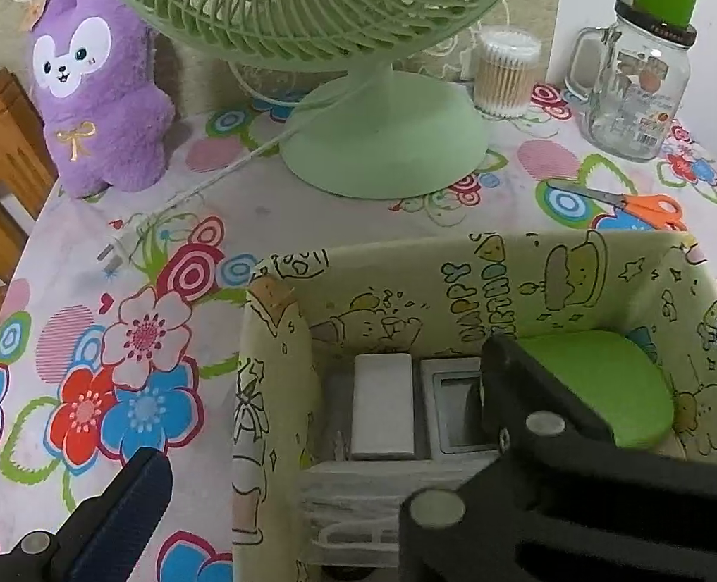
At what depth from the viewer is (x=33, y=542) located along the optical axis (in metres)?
0.057

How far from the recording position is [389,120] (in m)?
0.323

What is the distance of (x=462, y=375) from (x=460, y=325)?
28mm

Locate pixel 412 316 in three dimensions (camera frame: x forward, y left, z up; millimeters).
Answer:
(181, -23, -11)

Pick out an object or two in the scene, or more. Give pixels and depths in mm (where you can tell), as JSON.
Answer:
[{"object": "green lid", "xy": [612, 385], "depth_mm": 167}, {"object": "flowered tabletop", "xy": [146, 343], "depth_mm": 255}, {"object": "purple plush toy", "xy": [94, 82], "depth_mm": 268}, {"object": "fabric storage box", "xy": [273, 399], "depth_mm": 141}, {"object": "glass jar", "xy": [636, 82]}, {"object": "white block", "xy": [381, 406], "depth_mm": 175}]

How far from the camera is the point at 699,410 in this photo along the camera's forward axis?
0.459 feet

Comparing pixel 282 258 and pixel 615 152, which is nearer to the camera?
pixel 282 258

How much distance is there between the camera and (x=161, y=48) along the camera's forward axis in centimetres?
33.8

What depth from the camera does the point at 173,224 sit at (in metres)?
0.314

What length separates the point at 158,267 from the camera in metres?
0.291

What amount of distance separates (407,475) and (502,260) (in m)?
0.087

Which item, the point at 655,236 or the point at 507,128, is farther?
the point at 507,128

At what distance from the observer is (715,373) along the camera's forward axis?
133 mm

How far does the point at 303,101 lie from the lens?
1.172 ft

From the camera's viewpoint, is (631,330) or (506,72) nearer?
(631,330)

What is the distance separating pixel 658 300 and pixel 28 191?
1.916 feet

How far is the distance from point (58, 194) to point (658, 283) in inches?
19.97

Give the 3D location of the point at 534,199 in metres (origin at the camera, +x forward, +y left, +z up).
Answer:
(0.300, -0.130, 0.070)
